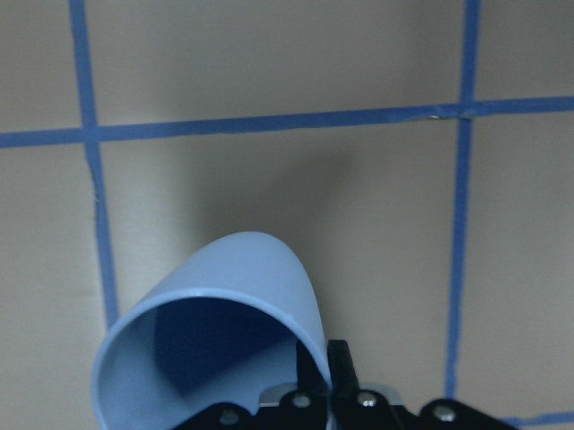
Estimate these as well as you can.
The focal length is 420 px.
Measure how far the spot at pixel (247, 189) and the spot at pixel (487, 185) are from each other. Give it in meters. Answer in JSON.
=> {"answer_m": 0.168}
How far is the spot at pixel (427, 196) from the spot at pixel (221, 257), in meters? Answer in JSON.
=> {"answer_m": 0.175}
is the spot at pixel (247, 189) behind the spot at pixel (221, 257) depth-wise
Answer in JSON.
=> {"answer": true}
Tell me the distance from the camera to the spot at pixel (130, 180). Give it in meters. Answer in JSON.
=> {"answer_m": 0.286}
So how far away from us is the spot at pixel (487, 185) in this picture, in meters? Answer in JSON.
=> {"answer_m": 0.295}
